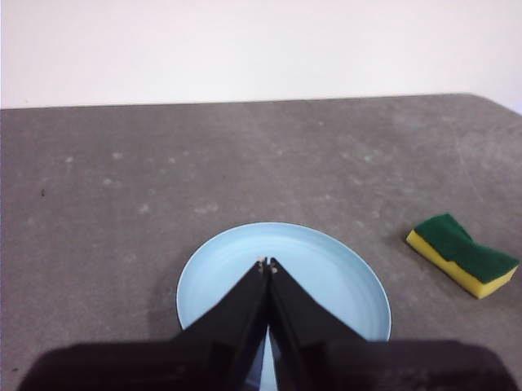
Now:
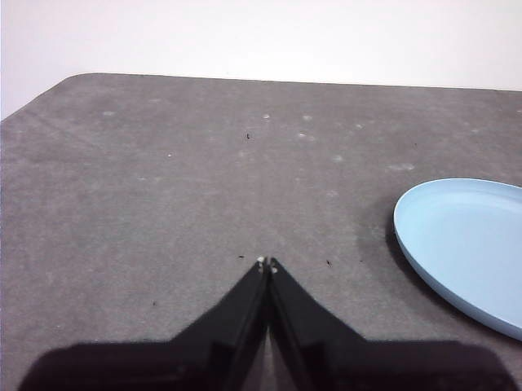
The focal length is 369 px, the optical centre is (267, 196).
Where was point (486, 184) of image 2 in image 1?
[270, 225]
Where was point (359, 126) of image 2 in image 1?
[172, 161]
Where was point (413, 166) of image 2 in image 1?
[217, 206]
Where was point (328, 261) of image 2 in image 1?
hidden
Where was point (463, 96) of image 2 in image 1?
[276, 110]
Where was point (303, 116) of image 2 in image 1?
[113, 155]
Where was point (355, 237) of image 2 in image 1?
[146, 310]
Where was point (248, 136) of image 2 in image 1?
[43, 193]
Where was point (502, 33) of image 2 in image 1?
[302, 50]
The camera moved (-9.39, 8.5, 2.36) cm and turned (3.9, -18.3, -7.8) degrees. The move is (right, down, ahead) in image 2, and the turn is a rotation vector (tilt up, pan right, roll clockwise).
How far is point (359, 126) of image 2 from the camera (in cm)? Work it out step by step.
Match in image 1: (172, 161)
Lens distortion: small
Corrected for the turn = (172, 161) rotated by (-3.9, 18.3, 7.8) degrees = (295, 183)
Disparity in x = 295 - 359 = -64 px
Pixels from centre = 295 - 267 = 28 px
Depth = (focal length * move right - pixels from centre * move ahead) / disparity = (369 * (-9.39) - 28 * 2.36) / (-64) = (-3464.91 - 66.08) / (-64) = -3530.99 / (-64) = 55.2 cm
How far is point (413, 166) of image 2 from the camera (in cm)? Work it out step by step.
Match in image 1: (217, 206)
Lens distortion: small
Corrected for the turn = (217, 206) rotated by (-3.9, 18.3, 7.8) degrees = (333, 233)
Disparity in x = 333 - 413 = -80 px
Pixels from centre = 333 - 267 = 66 px
Depth = (focal length * move right - pixels from centre * move ahead) / disparity = (369 * (-9.39) - 66 * 2.36) / (-80) = (-3464.91 - 155.76) / (-80) = -3620.67 / (-80) = 45.3 cm
